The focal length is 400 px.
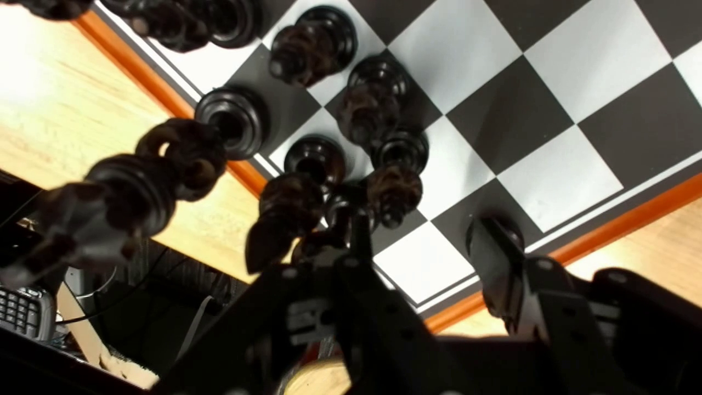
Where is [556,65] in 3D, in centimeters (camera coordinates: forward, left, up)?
(16.7, -8.5, 5.5)

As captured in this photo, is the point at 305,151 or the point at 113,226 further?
the point at 305,151

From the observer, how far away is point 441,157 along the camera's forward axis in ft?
0.64

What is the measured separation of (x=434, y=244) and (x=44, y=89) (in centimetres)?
24.1

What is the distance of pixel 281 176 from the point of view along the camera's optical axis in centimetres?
15.7

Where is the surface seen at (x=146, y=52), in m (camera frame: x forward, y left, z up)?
(0.196, 0.100, 0.071)

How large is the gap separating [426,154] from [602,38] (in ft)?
0.27

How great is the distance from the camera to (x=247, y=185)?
8.96 inches

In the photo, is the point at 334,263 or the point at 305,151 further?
the point at 305,151

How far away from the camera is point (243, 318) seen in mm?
97

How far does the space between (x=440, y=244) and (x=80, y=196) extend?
16.5cm

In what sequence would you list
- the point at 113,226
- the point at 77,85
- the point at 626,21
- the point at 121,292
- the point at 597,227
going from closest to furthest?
the point at 113,226 < the point at 626,21 < the point at 597,227 < the point at 77,85 < the point at 121,292

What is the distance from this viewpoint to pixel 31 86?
0.23 meters

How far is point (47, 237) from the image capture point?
0.10 m

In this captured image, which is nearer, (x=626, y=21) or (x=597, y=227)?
(x=626, y=21)

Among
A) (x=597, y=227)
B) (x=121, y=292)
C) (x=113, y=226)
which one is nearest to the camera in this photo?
(x=113, y=226)

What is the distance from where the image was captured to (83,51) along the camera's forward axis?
0.716 ft

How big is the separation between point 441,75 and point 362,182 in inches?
2.56

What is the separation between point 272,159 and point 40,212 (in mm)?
115

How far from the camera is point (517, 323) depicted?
12.7 cm

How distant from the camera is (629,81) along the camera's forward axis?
0.17m

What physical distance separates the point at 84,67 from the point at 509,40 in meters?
0.22

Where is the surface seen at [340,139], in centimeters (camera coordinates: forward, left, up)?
(19.9, 0.6, 2.9)
